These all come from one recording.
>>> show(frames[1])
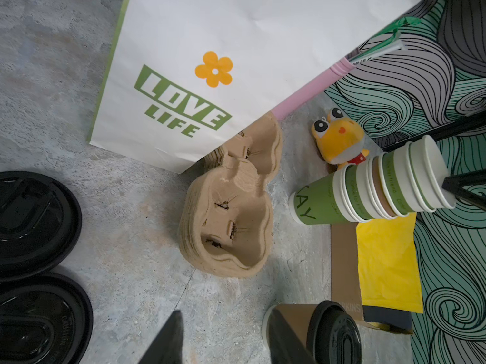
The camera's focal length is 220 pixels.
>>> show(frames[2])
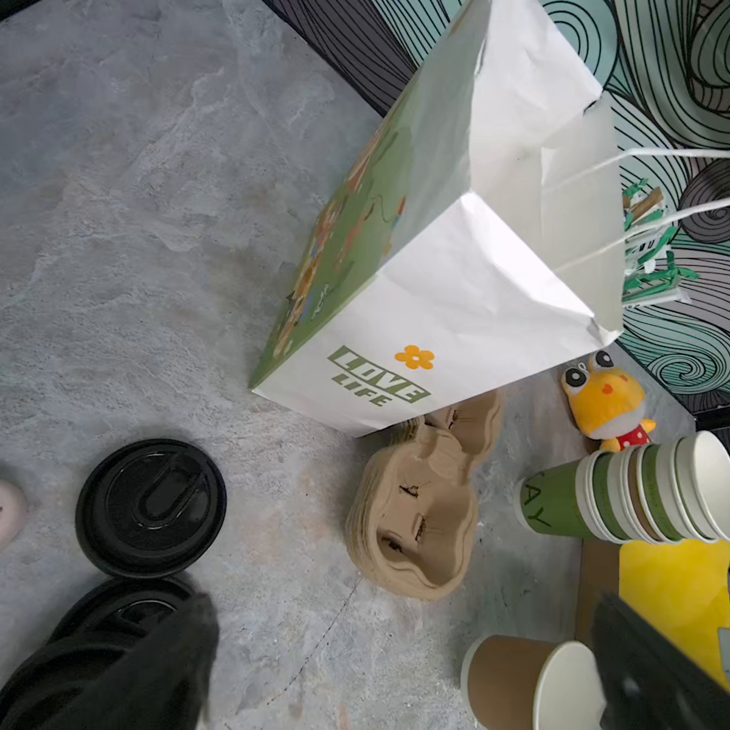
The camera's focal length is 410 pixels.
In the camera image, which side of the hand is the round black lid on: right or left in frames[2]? left
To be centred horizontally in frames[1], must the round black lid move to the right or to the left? left
